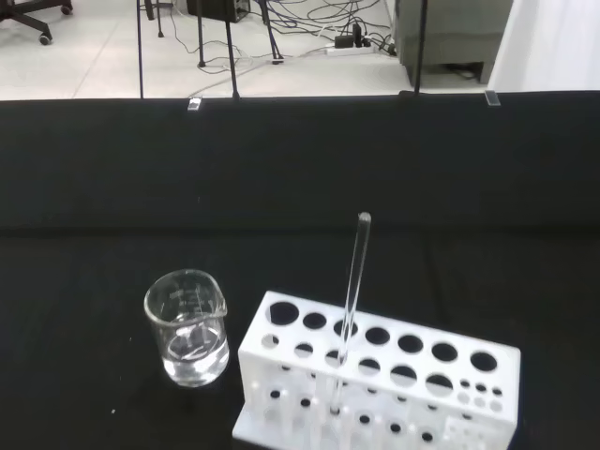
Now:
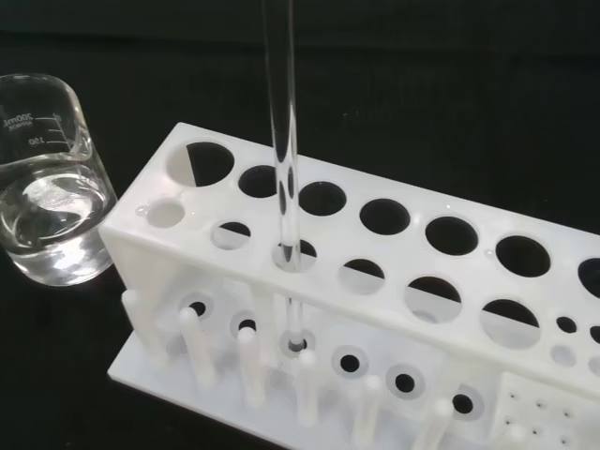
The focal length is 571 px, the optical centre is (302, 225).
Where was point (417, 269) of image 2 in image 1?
[395, 361]
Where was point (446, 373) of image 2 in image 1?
[414, 413]
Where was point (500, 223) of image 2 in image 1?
[433, 336]
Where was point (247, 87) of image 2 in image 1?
[284, 256]
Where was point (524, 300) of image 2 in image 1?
[445, 374]
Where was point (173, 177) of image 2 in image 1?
[270, 321]
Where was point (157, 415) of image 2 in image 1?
out of view
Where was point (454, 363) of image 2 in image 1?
[416, 406]
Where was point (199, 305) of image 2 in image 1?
[276, 392]
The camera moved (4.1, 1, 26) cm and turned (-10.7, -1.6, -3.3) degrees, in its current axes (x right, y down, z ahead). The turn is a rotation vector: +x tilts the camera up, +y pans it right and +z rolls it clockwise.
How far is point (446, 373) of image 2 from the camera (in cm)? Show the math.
In image 1: (414, 413)
Lens distortion: small
Corrected for the turn = (414, 413) rotated by (10.7, 1.6, 3.3) degrees = (418, 307)
Parallax in y = 307 - 373 = -66 px
Pixels from centre = 307 - 225 = 82 px
Depth = (focal length × move down - pixels from centre × move ahead) / parallax = (571 × 1 - 82 × 26) / (-66) = (571 - 2132) / (-66) = -1561 / (-66) = 23.7 cm
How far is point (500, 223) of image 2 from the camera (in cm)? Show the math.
In image 1: (433, 336)
Lens distortion: small
Corrected for the turn = (433, 336) rotated by (10.7, 1.6, 3.3) degrees = (444, 236)
Parallax in x = 444 - 500 = -56 px
Pixels from centre = 444 - 302 = 142 px
Depth = (focal length × move right - pixels from centre × move ahead) / parallax = (571 × 4.1 - 142 × 26) / (-56) = (2341.1 - 3692) / (-56) = -1350.9 / (-56) = 24.1 cm
